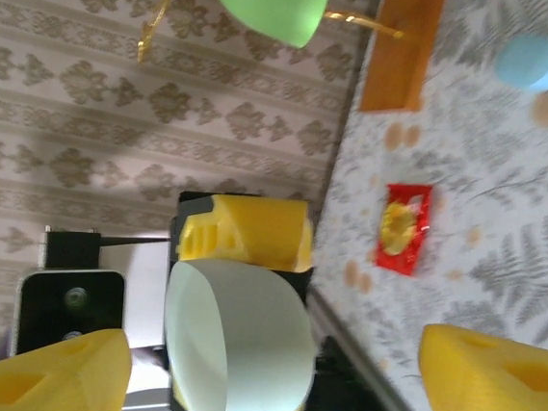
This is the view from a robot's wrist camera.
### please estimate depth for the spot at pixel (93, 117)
613 millimetres

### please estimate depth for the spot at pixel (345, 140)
637 millimetres

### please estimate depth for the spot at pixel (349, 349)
512 millimetres

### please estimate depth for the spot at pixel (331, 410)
445 millimetres

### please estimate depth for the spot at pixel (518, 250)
311 millimetres

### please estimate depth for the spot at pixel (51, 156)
613 millimetres

